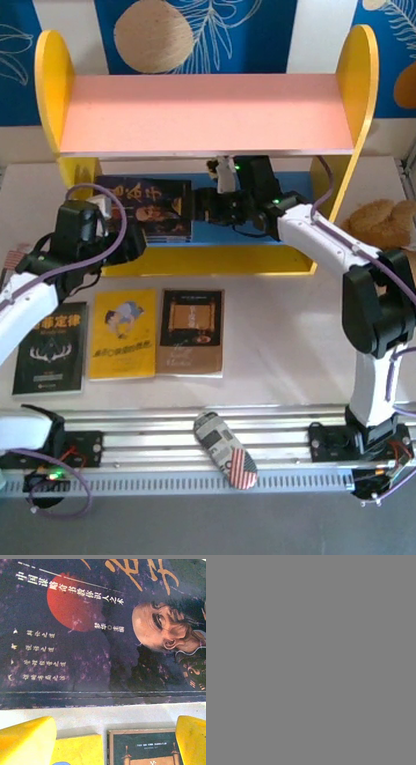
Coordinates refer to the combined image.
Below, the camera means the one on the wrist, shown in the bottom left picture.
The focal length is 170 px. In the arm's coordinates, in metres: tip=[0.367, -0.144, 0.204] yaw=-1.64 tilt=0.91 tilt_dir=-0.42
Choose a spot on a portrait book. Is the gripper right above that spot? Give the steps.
Portrait book: at (104, 632)
Going straight down, the gripper lands at: (67, 728)
Gap right in the picture ≈ -0.008 m, ignoring height (the point only appears right of the landing spot because of the viewpoint)
Gap up in the picture ≈ 0.057 m
Picture right, in the arm's axes = (cos(yaw), sin(yaw)) = (cos(-1.64), sin(-1.64)) = (-0.069, -0.998)
Picture up, in the arm's axes = (-sin(yaw), cos(yaw)) = (0.998, -0.069)
Move = gap right × picture right + gap up × picture up = -0.008 × (-0.069, -0.998) + 0.057 × (0.998, -0.069) = (0.057, 0.004) m
Target = tip + move = (0.367, -0.144) + (0.057, 0.004) = (0.424, -0.140) m
Distance to move = √(0.057² + 0.004²) = 0.057 m
Lined up (within 0.02 m)? 0.057 ≥ 0.02, so no
